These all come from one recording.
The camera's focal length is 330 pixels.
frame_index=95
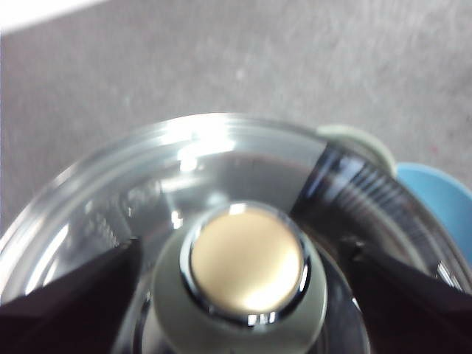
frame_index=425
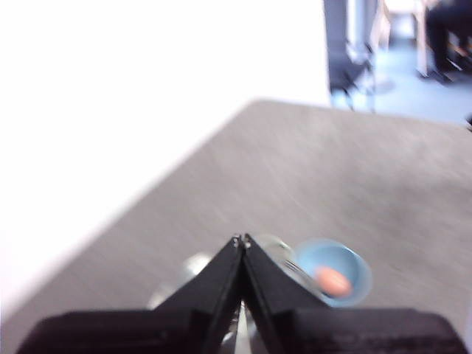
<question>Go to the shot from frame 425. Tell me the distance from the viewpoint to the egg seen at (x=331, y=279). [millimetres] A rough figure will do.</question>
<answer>570</answer>
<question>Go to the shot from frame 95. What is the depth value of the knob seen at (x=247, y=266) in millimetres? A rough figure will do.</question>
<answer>117</answer>
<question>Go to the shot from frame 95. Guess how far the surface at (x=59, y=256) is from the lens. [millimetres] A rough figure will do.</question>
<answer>182</answer>
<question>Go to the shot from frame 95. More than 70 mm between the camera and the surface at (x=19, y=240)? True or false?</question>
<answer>true</answer>
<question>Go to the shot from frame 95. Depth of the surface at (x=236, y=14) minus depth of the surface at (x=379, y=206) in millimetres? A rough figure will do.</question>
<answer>346</answer>
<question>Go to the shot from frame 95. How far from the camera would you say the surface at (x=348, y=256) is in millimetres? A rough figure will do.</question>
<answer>124</answer>
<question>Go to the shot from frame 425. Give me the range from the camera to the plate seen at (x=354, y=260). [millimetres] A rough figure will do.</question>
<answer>567</answer>
